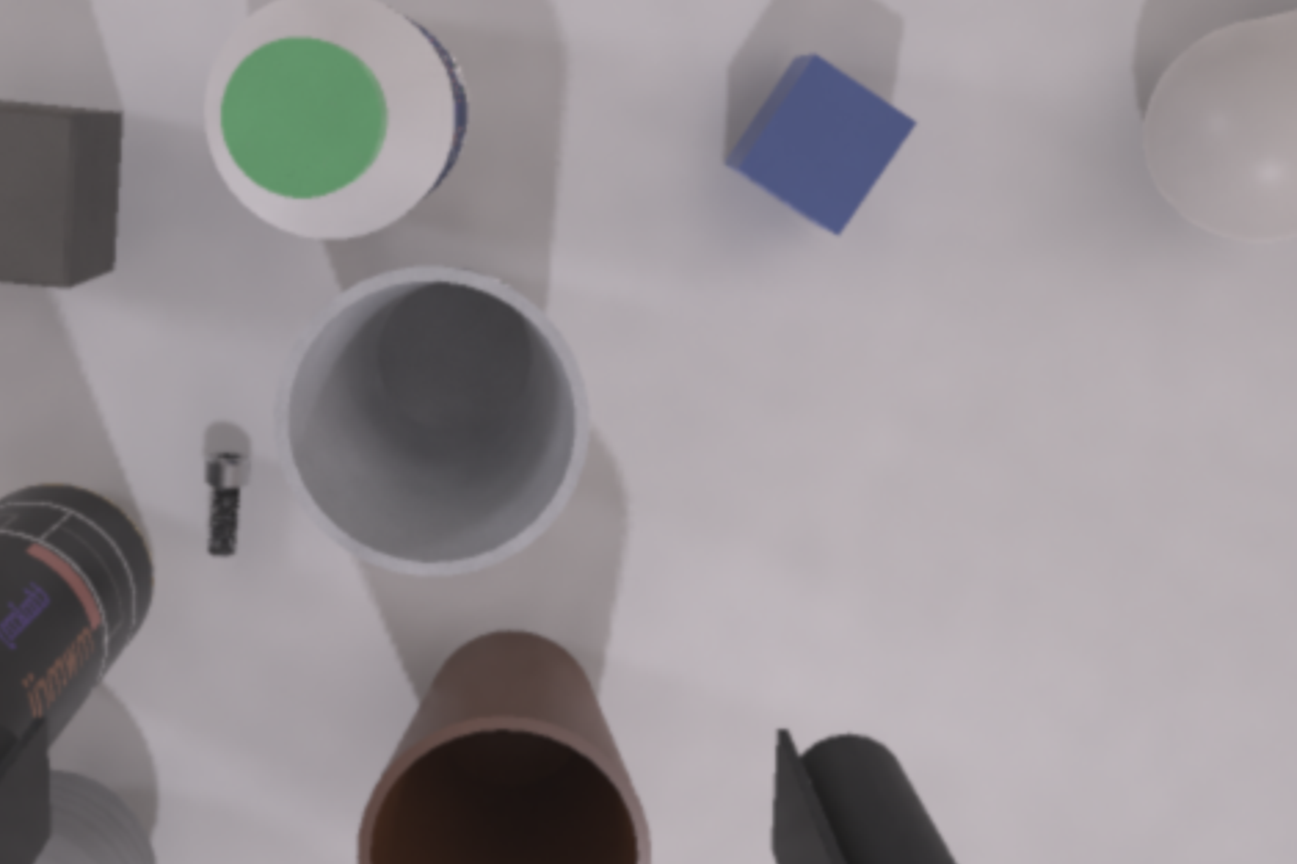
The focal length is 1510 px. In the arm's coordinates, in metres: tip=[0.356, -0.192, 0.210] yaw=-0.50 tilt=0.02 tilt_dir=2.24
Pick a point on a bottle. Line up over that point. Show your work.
Bottle: at (335, 114)
Where the gripper would land: (487, 387)
Gap right in the image: about -0.026 m
Gap up in the image: about 0.074 m
Image right, in the arm's axes = (cos(yaw), sin(yaw)) = (cos(-0.50), sin(-0.50)) = (0.878, -0.479)
Image up, in the arm's axes = (-sin(yaw), cos(yaw)) = (0.479, 0.878)
Move = gap right * image right + gap up * image up = -0.026 * (0.878, -0.479) + 0.074 * (0.479, 0.878) = (0.013, 0.077) m
Target = tip + move = (0.356, -0.192) + (0.013, 0.077) = (0.369, -0.115) m
Distance to move = sqrt(0.013^2 + 0.077^2) = 0.078 m
Already lined up (within 0.02 m)? 0.078 >= 0.02, so no
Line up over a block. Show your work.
Block: at (820, 142)
Where the gripper would land: (487, 387)
Gap right in the image: about 0.081 m
Gap up in the image: about 0.068 m
Image right, in the arm's axes = (cos(yaw), sin(yaw)) = (cos(-0.50), sin(-0.50)) = (0.878, -0.479)
Image up, in the arm's axes = (-sin(yaw), cos(yaw)) = (0.479, 0.878)
Move = gap right * image right + gap up * image up = 0.081 * (0.878, -0.479) + 0.068 * (0.479, 0.878) = (0.104, 0.021) m
Target = tip + move = (0.356, -0.192) + (0.104, 0.021) = (0.460, -0.171) m
Distance to move = sqrt(0.104^2 + 0.021^2) = 0.106 m
Already lined up (within 0.02 m)? 0.106 >= 0.02, so no
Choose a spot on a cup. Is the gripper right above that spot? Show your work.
Cup: at (431, 420)
Where the gripper would land: (487, 387)
Gap right in the image: about -0.014 m
Gap up in the image: about -0.009 m
Image right, in the arm's axes = (cos(yaw), sin(yaw)) = (cos(-0.50), sin(-0.50)) = (0.878, -0.479)
Image up, in the arm's axes = (-sin(yaw), cos(yaw)) = (0.479, 0.878)
Move = gap right * image right + gap up * image up = -0.014 * (0.878, -0.479) + (-0.009) * (0.479, 0.878) = (-0.017, -0.001) m
Target = tip + move = (0.356, -0.192) + (-0.017, -0.001) = (0.339, -0.193) m
Distance to move = sqrt((-0.017)^2 + (-0.001)^2) = 0.017 m
Lined up (within 0.02 m)? 0.017 < 0.02, so yes
